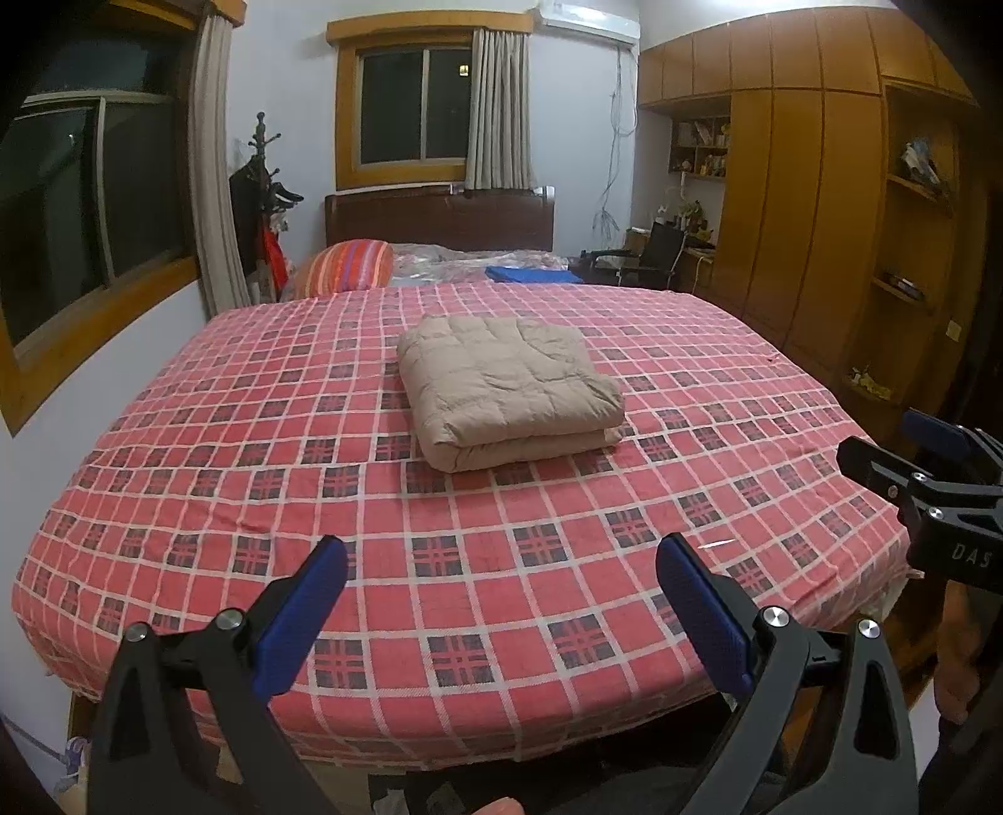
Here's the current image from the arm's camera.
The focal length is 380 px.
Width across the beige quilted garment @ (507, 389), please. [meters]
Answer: Approximately 0.223 meters.
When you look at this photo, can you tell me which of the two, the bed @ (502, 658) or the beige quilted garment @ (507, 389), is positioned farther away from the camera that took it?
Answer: I'd go with the beige quilted garment.
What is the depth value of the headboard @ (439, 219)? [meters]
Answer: Its depth is about 2.655 meters.
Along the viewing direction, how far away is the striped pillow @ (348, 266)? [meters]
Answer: 1.579 meters, roughly.
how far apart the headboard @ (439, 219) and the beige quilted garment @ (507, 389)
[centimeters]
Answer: About 278.1 centimeters apart.
